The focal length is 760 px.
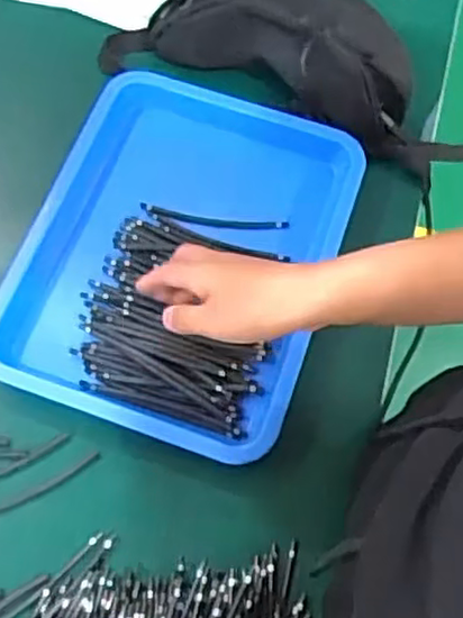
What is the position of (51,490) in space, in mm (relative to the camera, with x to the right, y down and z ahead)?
(-144, 144, 614)

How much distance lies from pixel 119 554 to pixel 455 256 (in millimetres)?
348

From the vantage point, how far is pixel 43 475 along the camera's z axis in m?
0.618

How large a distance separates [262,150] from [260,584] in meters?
0.395

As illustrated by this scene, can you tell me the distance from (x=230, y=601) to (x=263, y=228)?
12.81 inches

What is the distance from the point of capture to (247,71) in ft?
2.424

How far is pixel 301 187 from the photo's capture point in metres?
0.724

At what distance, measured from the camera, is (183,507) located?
61.9 cm

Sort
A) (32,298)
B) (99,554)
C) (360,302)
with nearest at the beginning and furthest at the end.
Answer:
(360,302) < (99,554) < (32,298)

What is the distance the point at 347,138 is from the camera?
718mm

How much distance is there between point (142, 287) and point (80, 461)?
153mm

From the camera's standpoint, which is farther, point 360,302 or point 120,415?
point 120,415

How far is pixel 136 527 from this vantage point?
611mm

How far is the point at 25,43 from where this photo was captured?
0.806 meters

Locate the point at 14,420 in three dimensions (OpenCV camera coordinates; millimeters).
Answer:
(-182, 93, 639)

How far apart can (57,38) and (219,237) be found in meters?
0.311

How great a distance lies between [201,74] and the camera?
2.445 feet

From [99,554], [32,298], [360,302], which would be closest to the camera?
[360,302]

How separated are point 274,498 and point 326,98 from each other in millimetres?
378

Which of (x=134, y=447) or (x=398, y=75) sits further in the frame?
(x=398, y=75)

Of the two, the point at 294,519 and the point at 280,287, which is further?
the point at 294,519

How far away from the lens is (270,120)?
28.70 inches

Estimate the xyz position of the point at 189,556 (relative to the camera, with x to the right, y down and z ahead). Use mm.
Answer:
(-33, 193, 606)
